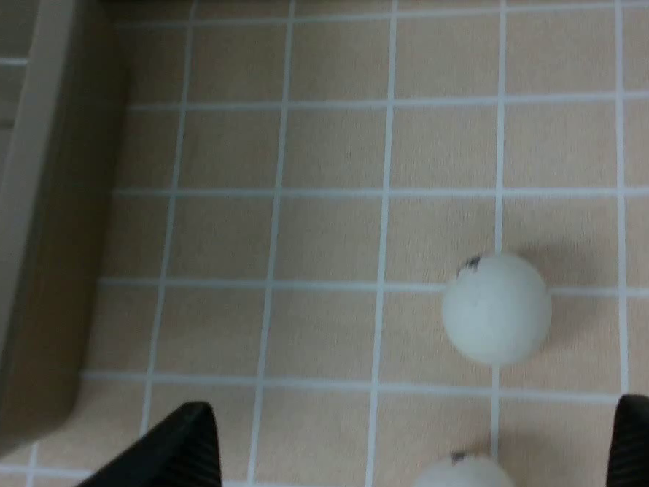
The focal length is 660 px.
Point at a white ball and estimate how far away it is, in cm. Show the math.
Location: (496, 300)
Opposite edges: (488, 255), (504, 364)
Size in the image = √((504 - 488)² + (364 - 255)²) = 110 px
Physical size ≈ 3.9 cm
Depth = focal length · physical size / size in the image = 660 · 3.9 / 110 = 23.4 cm
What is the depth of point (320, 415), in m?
0.264
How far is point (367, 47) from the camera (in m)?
0.295
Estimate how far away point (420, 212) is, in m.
0.276
